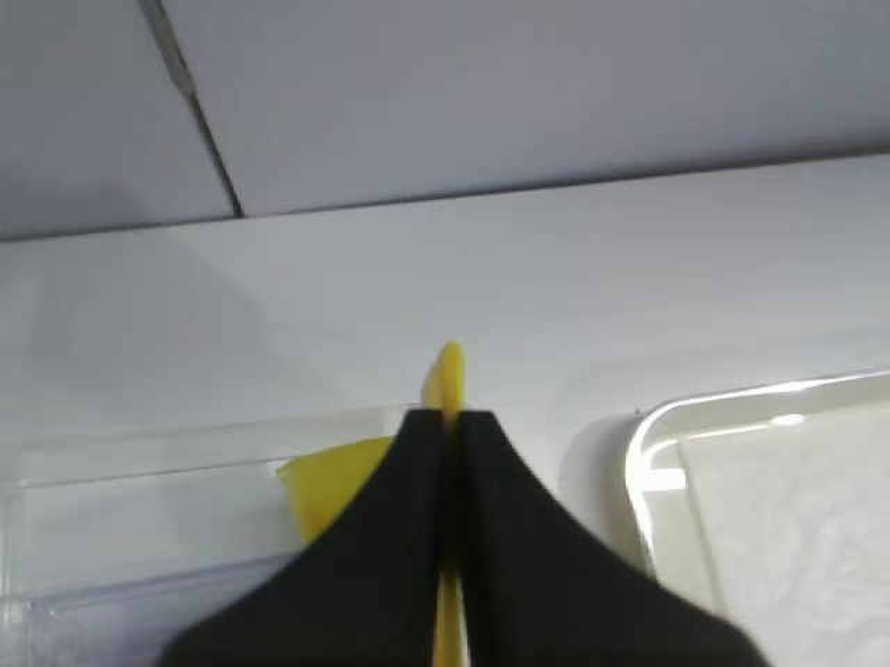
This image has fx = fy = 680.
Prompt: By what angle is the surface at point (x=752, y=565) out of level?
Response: 1°

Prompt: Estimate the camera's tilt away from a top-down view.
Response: 16°

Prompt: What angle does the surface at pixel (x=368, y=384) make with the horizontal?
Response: 0°

